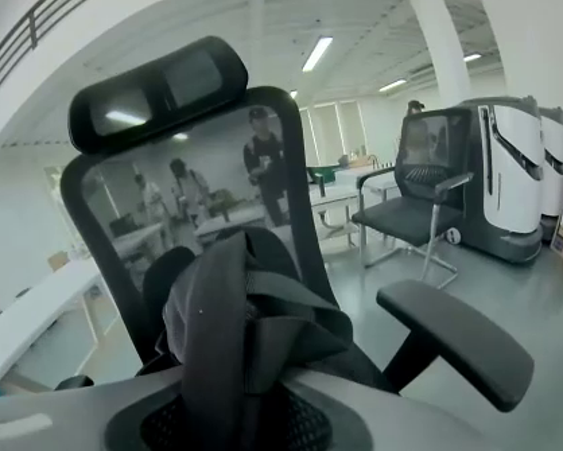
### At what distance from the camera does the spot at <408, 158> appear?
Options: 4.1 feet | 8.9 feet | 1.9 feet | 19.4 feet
4.1 feet

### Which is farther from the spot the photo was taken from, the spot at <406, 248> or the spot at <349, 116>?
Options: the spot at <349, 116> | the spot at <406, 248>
the spot at <349, 116>

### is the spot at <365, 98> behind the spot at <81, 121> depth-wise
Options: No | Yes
Yes

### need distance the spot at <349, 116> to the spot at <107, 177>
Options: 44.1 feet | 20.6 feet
20.6 feet

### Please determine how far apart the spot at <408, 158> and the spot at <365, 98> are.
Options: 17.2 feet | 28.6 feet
17.2 feet

